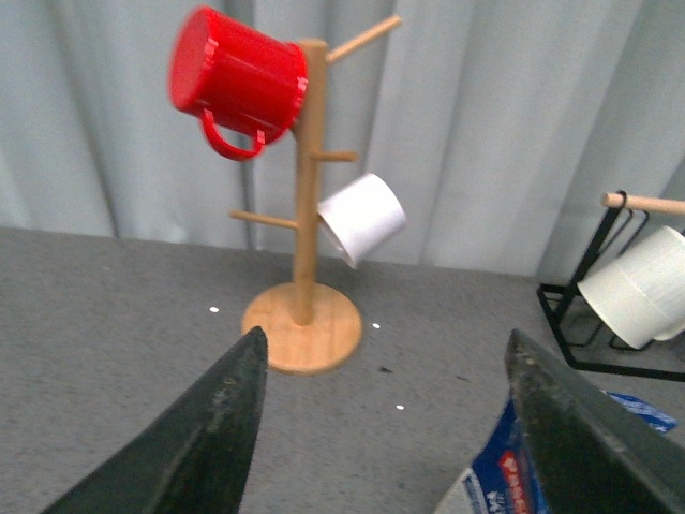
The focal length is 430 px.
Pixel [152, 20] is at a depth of 42.9 cm.
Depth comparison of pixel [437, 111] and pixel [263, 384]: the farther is pixel [437, 111].
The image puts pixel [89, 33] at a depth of 45.5 cm.
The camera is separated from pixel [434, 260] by 59.5 cm.
